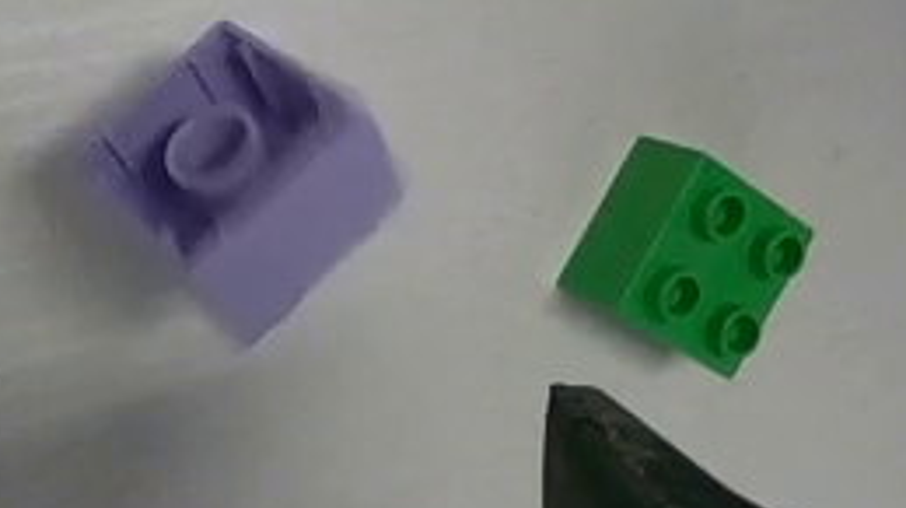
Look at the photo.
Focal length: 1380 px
<question>Relative to the small green brick seen at (687, 257), is the camera's pointing error a rightward one?</question>
<answer>No.</answer>
<question>In a selfie-style mirrored version of this photo, is the small green brick seen at (687, 257) on the left side?</question>
<answer>Yes.</answer>
